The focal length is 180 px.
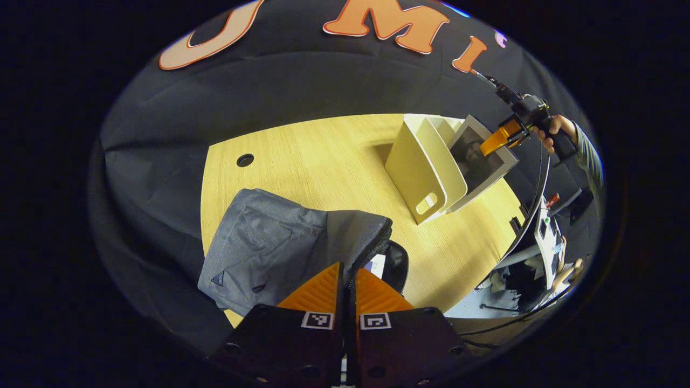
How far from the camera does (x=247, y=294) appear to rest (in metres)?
0.233

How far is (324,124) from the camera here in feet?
1.941

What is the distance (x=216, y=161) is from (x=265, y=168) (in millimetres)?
197

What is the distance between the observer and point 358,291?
0.094m

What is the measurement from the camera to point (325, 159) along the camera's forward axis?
49.2 cm

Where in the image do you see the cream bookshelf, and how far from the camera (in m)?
(422, 164), 0.350 m

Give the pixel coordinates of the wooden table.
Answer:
(323, 162)

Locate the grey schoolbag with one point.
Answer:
(269, 250)

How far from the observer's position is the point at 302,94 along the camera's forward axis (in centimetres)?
44.1

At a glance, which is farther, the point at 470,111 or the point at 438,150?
the point at 470,111

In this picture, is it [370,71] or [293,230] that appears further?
[370,71]

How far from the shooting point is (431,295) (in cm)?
31.0

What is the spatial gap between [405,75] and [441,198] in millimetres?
527

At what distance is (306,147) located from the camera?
0.512m

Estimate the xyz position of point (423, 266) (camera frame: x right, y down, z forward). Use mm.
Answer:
(193, 187, 352)

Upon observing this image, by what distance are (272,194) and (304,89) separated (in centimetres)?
38.1

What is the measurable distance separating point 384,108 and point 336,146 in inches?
13.12

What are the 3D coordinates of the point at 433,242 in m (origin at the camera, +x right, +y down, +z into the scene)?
(0.234, 0.132, 0.390)

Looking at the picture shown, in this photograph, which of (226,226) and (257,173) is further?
(257,173)

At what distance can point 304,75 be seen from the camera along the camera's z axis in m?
0.370
